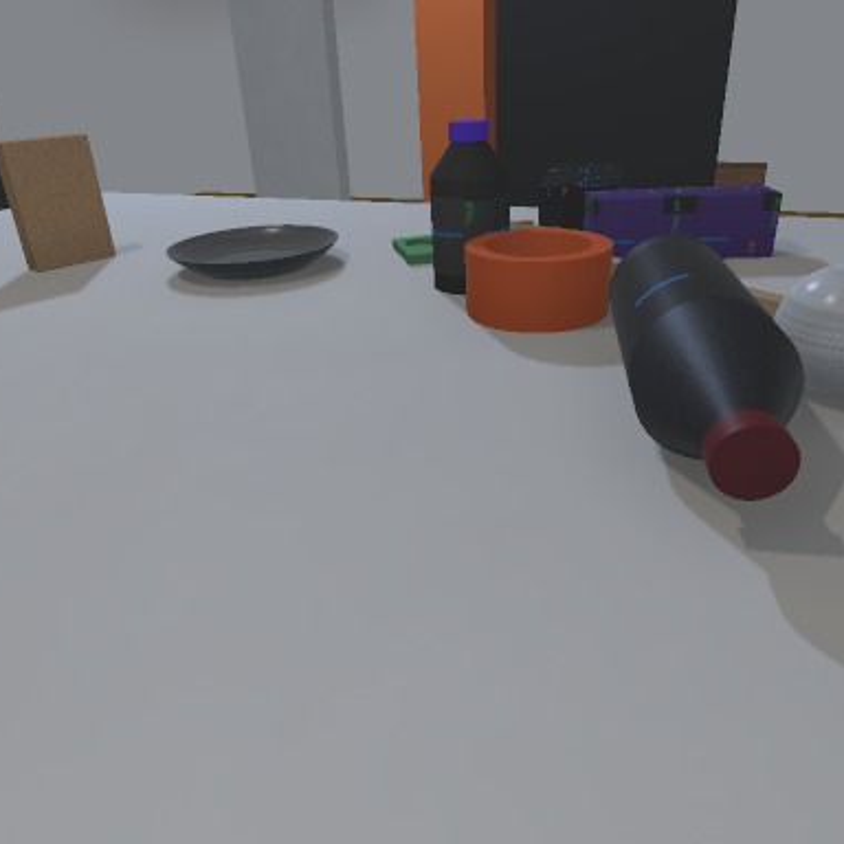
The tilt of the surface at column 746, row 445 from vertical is 0 degrees.
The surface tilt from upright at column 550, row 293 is 0 degrees.
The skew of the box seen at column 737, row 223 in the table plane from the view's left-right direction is 4 degrees.
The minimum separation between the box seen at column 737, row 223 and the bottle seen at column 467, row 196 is 8.7 centimetres.
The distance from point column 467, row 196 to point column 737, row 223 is 24.8 centimetres.
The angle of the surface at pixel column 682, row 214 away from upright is 0 degrees.
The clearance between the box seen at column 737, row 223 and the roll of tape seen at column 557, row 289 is 8.9 centimetres.
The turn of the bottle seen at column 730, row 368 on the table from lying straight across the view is 81 degrees.
